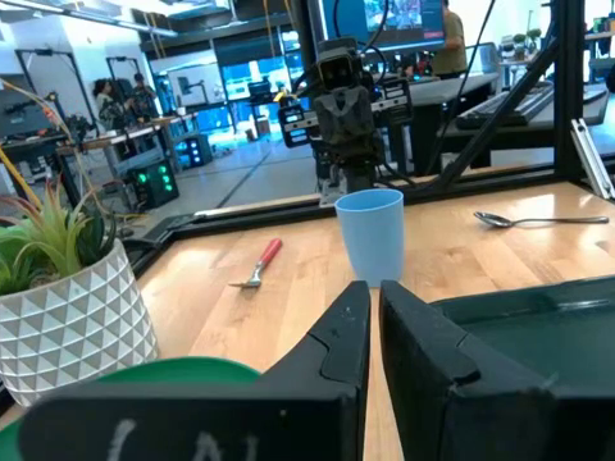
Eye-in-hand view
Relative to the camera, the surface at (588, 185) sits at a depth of 65.6 centimeters.
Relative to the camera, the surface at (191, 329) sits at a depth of 47.7 centimeters.
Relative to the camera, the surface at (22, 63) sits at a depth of 453.5 centimeters.
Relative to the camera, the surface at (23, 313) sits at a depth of 33.4 centimeters.
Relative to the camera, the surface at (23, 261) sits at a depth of 34.7 centimeters.
